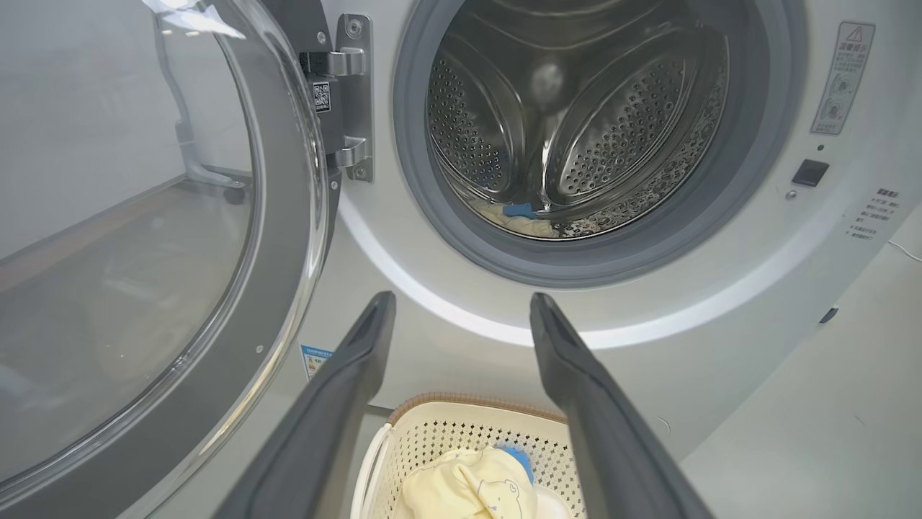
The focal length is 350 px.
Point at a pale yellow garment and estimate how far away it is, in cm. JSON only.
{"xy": [472, 485], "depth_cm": 41.3}
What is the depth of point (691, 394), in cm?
44.7
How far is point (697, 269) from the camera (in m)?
0.367
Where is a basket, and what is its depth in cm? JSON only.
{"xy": [440, 422], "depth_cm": 47.4}
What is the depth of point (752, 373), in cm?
41.2
